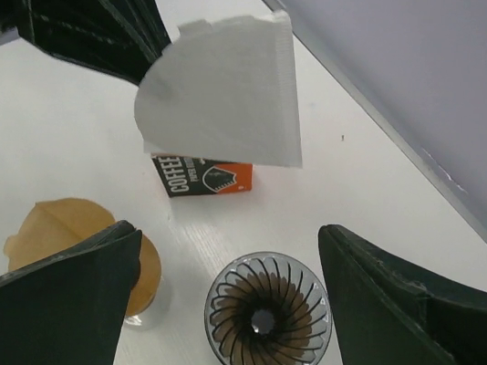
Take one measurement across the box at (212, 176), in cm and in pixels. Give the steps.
Physical size ≈ 13.3 cm
Endpoints: (160, 176), (252, 176)
Size in pixels = 252 - 160 = 92 px
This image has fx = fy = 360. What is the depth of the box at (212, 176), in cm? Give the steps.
Depth = focal length · physical size / size in pixels = 360 · 13.3 / 92 = 52.0 cm
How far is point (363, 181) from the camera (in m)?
0.585
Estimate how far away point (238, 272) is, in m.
0.331
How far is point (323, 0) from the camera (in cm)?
67.1
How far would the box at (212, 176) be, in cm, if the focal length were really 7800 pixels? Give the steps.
Depth = focal length · physical size / size in pixels = 7800 · 13.3 / 92 = 1127.6 cm
